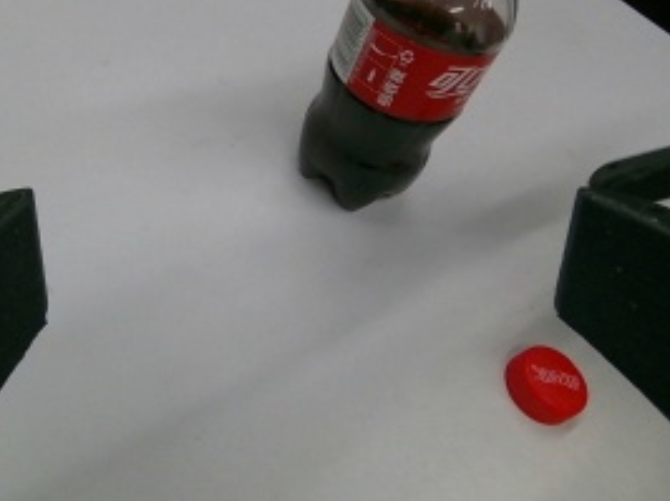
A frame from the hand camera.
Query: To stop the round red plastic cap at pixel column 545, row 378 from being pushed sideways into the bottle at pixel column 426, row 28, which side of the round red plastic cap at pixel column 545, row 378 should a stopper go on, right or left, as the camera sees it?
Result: left
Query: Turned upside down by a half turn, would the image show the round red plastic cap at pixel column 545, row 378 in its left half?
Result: yes
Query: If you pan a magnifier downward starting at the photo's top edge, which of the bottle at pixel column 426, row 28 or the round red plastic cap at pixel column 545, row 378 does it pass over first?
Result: the bottle
